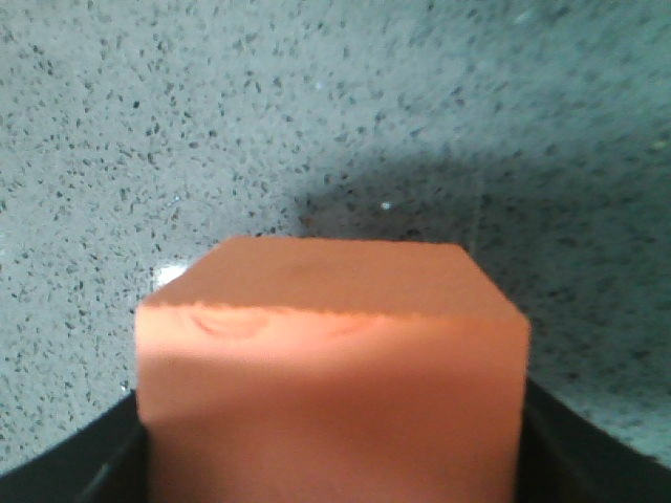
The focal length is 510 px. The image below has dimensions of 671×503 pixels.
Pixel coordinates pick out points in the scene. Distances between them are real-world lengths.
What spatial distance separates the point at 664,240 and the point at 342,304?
0.109 meters

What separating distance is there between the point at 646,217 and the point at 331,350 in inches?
4.32

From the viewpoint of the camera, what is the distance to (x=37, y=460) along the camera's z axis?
71 millimetres

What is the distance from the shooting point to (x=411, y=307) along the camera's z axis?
0.083 m

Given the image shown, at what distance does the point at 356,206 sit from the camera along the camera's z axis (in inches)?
6.17

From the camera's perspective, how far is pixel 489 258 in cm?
15.2

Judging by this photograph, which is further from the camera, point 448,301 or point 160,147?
point 160,147

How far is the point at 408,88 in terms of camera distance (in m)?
0.151

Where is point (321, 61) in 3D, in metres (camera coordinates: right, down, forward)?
(-0.003, -0.053, 0.154)

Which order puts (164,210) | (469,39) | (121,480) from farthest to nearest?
(164,210), (469,39), (121,480)

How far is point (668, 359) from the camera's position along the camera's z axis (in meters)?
0.147

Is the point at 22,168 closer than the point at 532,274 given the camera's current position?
No

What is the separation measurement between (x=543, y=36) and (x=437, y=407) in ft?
0.366

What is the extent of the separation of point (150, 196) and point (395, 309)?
112mm

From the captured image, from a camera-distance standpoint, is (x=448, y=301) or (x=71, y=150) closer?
(x=448, y=301)

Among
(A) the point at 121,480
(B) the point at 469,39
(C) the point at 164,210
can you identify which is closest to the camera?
(A) the point at 121,480

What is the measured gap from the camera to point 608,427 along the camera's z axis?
152mm

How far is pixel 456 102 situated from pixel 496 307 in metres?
0.082

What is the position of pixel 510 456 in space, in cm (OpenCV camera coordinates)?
(2.7, 3.4, 8.0)

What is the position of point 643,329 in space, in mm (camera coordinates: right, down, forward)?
(88, 25, 147)

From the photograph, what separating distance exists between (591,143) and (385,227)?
6.2 cm

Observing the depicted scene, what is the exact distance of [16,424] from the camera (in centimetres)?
18.7

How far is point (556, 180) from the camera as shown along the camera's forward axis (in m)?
0.147
